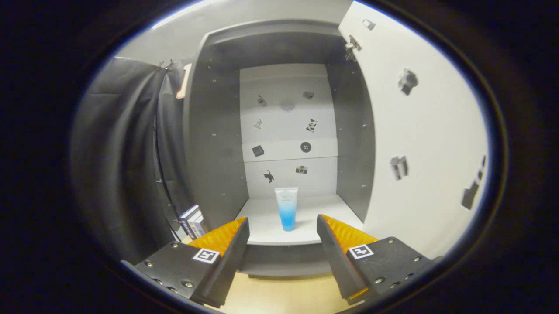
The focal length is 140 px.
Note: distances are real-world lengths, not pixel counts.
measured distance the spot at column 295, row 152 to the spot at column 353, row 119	26 cm
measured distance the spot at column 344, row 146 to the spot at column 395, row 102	29 cm
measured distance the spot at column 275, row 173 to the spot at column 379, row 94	45 cm
